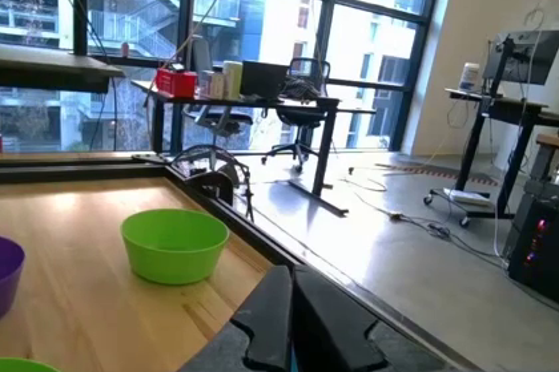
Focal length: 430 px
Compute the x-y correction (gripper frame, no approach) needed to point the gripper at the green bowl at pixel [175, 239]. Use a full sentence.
It's 4 inches to the left and 6 inches down in the gripper's frame.

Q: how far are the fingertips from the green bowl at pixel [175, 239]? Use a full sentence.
From the end effector fingertips to the green bowl at pixel [175, 239] it is 17 inches.

